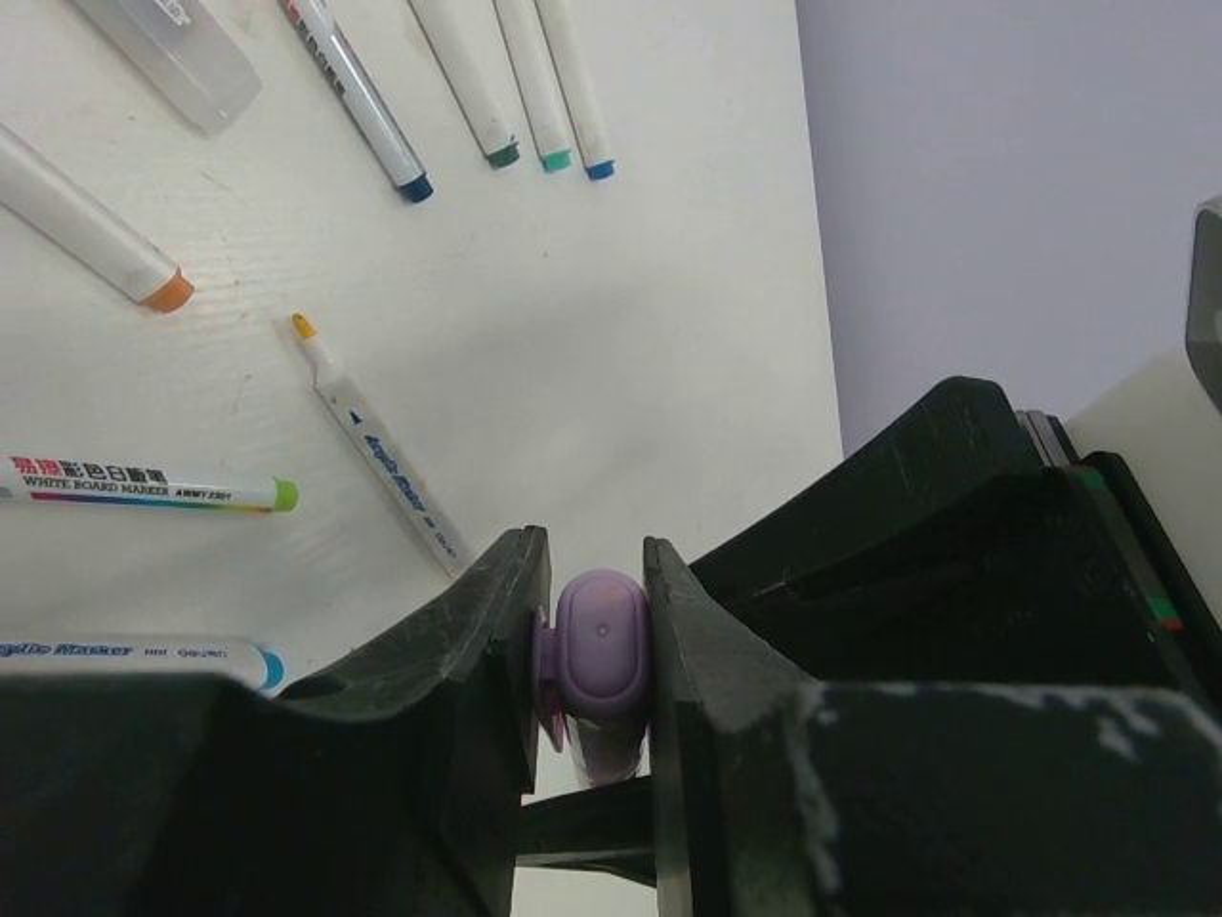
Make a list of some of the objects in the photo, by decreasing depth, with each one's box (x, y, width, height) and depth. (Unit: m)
teal marker: [495, 0, 78, 174]; 0.293 m
yellow marker: [292, 313, 180, 266]; 0.222 m
clear plastic bottle: [76, 0, 186, 134]; 0.177 m
orange marker: [0, 126, 195, 185]; 0.155 m

